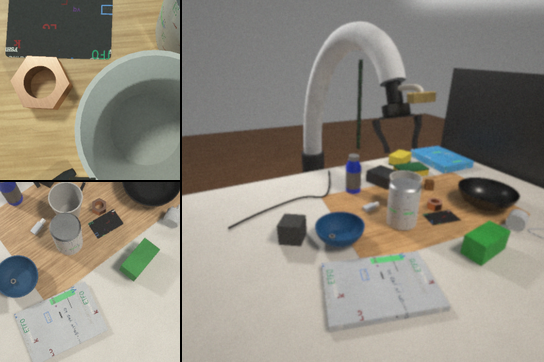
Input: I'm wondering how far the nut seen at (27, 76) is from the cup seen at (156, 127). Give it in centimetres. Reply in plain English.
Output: Estimated: 10.6 centimeters.
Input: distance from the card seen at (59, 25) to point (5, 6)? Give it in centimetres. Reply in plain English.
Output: About 4.9 centimeters apart.
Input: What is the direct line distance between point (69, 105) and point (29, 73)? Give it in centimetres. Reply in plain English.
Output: Around 4.0 centimeters, point to point.
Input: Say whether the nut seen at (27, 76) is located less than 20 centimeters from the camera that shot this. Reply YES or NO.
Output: NO
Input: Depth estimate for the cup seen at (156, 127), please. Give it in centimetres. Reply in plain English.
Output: It's about 26.8 centimeters away.
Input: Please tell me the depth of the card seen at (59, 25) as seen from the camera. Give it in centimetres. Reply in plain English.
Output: Around 28.7 centimeters.
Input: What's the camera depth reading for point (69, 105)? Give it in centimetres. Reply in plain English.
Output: The depth is 28.0 centimeters.
